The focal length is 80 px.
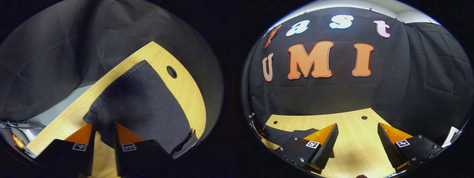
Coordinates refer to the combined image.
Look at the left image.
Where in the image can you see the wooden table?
(181, 89)

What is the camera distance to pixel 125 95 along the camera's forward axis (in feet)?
0.48

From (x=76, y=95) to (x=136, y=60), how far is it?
75.4 cm

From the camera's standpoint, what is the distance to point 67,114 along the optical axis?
119 millimetres

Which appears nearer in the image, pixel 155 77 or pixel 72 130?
pixel 72 130

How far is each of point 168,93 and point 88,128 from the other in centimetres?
19.9

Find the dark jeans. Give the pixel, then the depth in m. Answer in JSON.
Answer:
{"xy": [143, 103], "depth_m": 0.148}

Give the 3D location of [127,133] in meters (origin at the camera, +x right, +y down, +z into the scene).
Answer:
(0.015, 0.066, 0.090)

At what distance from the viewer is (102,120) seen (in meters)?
0.13

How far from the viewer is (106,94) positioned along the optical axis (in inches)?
5.43

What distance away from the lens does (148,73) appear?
17.4 centimetres

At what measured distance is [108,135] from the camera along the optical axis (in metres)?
0.12

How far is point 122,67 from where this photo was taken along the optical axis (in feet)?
0.56

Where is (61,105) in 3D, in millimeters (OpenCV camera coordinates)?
(-623, 213, 688)

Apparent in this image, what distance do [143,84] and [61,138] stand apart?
21.8 centimetres

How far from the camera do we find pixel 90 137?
73 millimetres

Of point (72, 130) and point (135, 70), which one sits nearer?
point (72, 130)

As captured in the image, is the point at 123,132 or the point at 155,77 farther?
the point at 155,77
